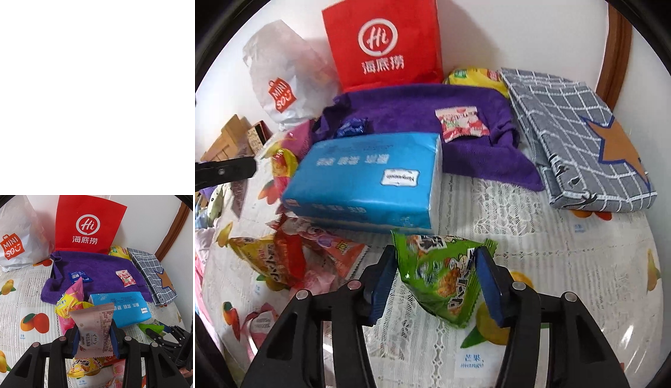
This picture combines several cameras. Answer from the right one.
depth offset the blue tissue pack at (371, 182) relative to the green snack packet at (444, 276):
25 mm
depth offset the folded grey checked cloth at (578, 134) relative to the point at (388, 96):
-107 mm
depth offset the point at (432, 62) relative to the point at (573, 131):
49 mm
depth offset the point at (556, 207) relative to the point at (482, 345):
67 mm
